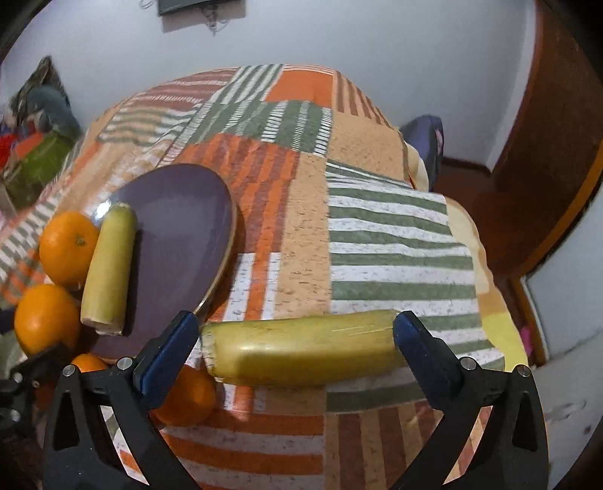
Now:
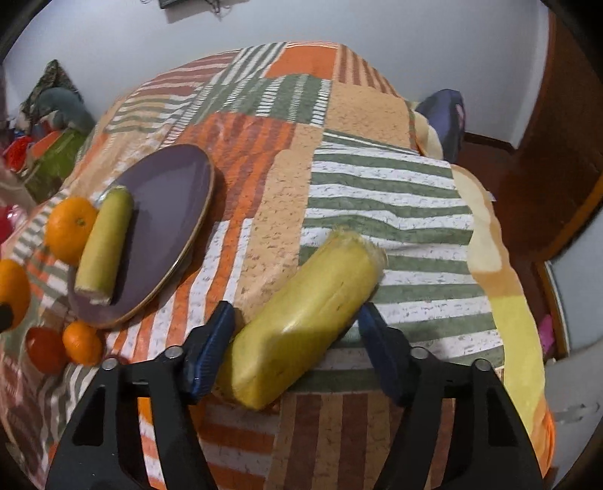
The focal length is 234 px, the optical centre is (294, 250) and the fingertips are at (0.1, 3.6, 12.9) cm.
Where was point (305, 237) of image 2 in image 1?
[335, 274]
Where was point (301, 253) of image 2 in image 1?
[333, 288]
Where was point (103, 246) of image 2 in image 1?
[111, 272]
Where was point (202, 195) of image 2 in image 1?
[225, 224]
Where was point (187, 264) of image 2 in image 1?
[213, 296]
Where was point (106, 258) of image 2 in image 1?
[115, 285]
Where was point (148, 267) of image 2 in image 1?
[165, 297]
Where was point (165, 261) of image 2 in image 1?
[190, 292]
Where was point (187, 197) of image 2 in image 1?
[207, 224]
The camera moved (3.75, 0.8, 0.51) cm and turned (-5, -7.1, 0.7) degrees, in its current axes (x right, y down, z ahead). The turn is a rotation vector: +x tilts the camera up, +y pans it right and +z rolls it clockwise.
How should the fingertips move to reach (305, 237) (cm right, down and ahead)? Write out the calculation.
Match in image 1: (335, 274)
Lens distortion: small
Corrected for the turn = (335, 274) rotated by (5, 7.1, -0.7) degrees = (366, 253)
Disparity in x = 366 − 305 = 61 px
Pixels from centre = 366 − 294 = 72 px
Depth = (focal length × move right − pixels from centre × move ahead) ÷ disparity = (234 × 3.75 − 72 × 0.51) ÷ 61 = (877.5 − 36.72) ÷ 61 = 840.78 ÷ 61 = 13.8 cm
Right of the camera = (x − centre x) × depth ÷ focal length = (305 − 294) × 13.8 ÷ 234 = 0.6 cm
Down from the camera = (y − centre y) × depth ÷ focal length = (237 − 250) × 13.8 ÷ 234 = -0.8 cm
Offset = (right, down, depth) − fingertips = (0.6, -0.8, 13.8) − (0.1, 3.6, 12.9) = (0.5, -4.4, 0.9) cm
If I closed now, would that point be between the fingertips? no
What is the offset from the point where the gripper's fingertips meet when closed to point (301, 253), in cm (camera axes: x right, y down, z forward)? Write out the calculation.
Match in image 1: (333, 288)
Lens distortion: small
Corrected for the turn = (333, 288) rotated by (5, 7.1, -0.7) degrees = (363, 267)
Disparity in x = 363 − 301 = 62 px
Pixels from centre = 363 − 294 = 69 px
Depth = (focal length × move right − pixels from centre × move ahead) ÷ disparity = (234 × 3.75 − 69 × 0.51) ÷ 62 = (877.5 − 35.19) ÷ 62 = 842.31 ÷ 62 = 13.6 cm
Right of the camera = (x − centre x) × depth ÷ focal length = (301 − 294) × 13.6 ÷ 234 = 0.4 cm
Down from the camera = (y − centre y) × depth ÷ focal length = (253 − 250) × 13.6 ÷ 234 = 0.2 cm
Offset = (right, down, depth) − fingertips = (0.4, 0.2, 13.6) − (0.1, 3.6, 12.9) = (0.3, -3.4, 0.7) cm
If I closed now, would that point be between the fingertips? no
